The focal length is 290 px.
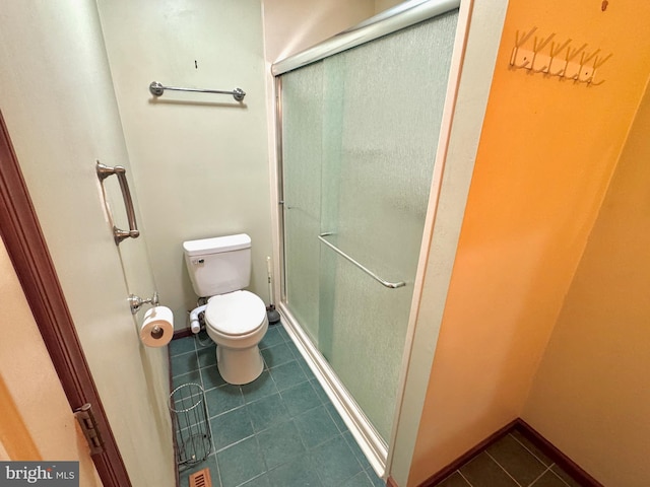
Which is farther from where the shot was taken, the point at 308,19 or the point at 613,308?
the point at 308,19

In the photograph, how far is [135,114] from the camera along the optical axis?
151 centimetres

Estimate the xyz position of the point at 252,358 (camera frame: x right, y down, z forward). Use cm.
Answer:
(-43, 68, 169)

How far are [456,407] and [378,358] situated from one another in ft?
1.10

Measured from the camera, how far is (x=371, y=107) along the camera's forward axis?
3.51 feet

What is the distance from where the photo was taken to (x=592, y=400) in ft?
3.83

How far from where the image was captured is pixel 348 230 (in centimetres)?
131

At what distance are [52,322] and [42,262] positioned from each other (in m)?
0.08

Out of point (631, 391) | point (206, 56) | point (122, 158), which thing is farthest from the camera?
point (206, 56)

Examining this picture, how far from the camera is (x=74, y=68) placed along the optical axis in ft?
2.22

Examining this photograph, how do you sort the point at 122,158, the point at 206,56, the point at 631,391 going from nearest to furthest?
the point at 631,391 < the point at 122,158 < the point at 206,56

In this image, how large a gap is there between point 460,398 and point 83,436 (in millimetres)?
1128

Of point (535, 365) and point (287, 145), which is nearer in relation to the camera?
point (535, 365)

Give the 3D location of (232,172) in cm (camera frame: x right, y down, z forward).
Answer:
(-60, -45, 183)

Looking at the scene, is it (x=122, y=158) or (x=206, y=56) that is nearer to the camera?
(x=122, y=158)

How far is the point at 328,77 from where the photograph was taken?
1311mm

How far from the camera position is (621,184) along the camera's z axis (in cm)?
99

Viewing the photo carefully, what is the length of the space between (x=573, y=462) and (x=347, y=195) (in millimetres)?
1559

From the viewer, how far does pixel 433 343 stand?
0.87 metres

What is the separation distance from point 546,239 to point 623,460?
37.1 inches

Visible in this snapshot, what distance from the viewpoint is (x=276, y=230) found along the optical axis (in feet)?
6.82

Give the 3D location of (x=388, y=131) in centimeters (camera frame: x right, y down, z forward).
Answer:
(22, -40, 101)

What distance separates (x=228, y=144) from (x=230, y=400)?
1501 mm
